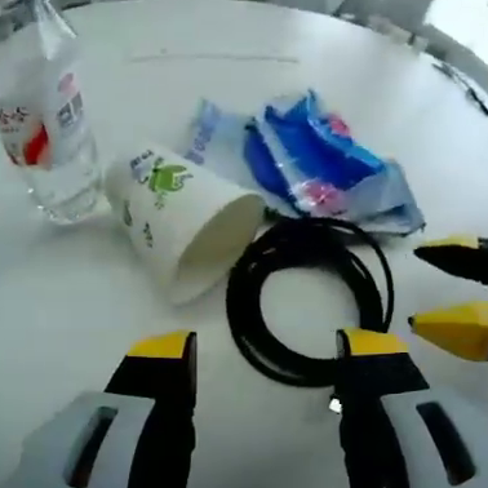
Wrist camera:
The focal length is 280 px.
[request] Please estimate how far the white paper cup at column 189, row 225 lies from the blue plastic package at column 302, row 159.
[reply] 13.3 centimeters or so.
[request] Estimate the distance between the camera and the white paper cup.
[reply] Roughly 11.9 centimeters.
